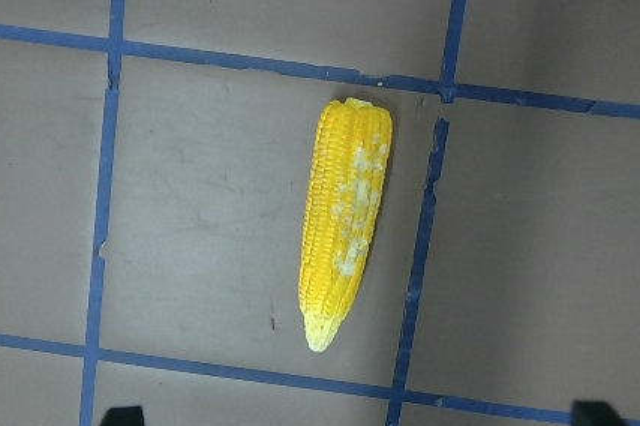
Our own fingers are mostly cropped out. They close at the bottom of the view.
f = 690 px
**Question:** tell me up or down in the wrist image to point at the corn @ 351,146
**Answer:** up

**Question:** Tool tip moves 30 inches along its heading. Still short of the corn @ 351,146 afterwards? Yes or no?
**Answer:** no

